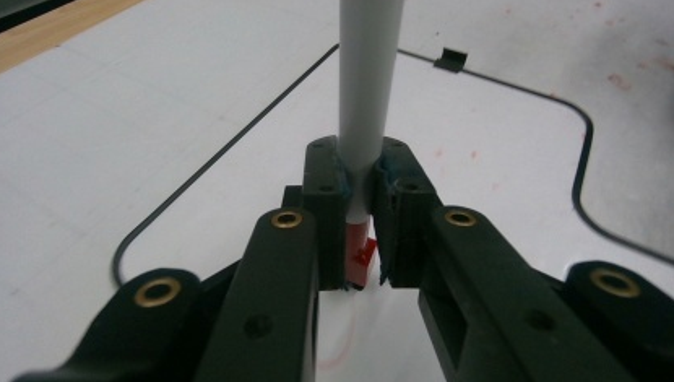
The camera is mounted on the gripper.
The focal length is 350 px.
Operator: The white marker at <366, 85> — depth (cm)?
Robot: approx. 8.2 cm
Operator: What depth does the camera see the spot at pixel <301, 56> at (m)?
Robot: approx. 0.237 m
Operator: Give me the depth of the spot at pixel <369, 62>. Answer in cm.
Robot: approx. 7.8 cm
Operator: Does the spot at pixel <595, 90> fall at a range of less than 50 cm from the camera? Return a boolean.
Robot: true
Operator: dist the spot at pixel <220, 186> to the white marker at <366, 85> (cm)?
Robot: approx. 10.6 cm
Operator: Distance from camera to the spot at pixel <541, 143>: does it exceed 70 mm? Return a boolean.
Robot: true
